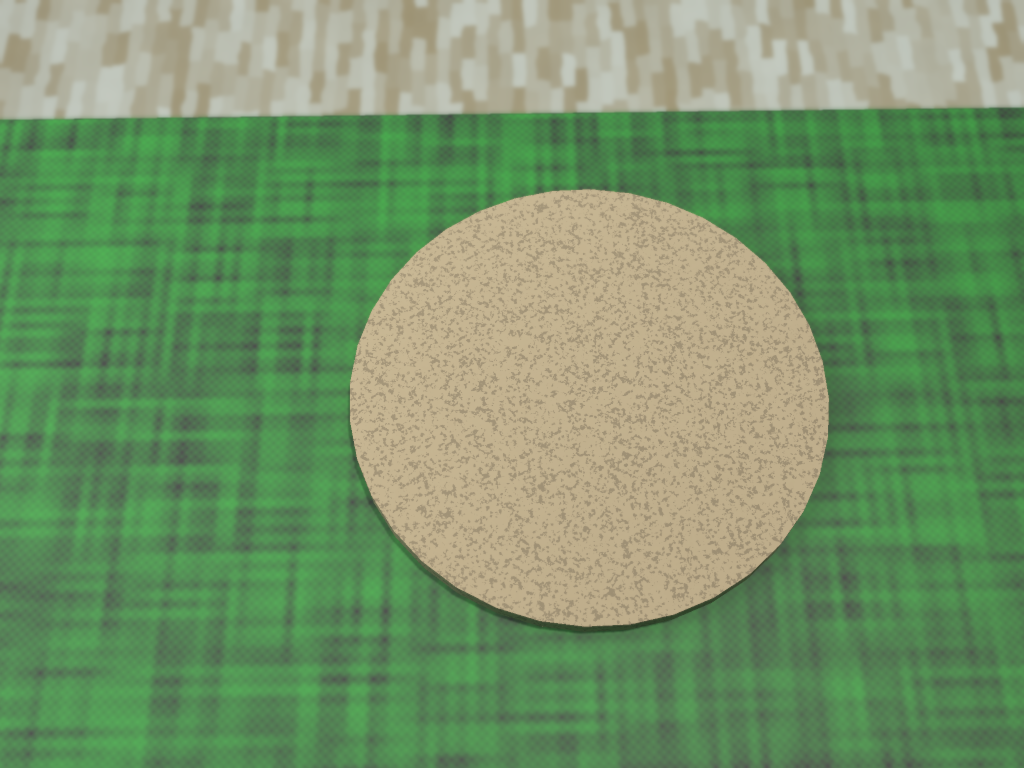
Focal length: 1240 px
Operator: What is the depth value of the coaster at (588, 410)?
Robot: 24.3 cm
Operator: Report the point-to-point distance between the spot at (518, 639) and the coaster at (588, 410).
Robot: 4.7 cm
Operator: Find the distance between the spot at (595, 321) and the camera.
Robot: 25.2 cm
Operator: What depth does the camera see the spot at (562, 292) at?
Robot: 25.5 cm
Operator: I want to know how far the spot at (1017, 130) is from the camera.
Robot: 27.6 cm
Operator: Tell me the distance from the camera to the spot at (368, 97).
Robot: 118.5 cm
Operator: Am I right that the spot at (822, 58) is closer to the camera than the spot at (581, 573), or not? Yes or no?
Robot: no
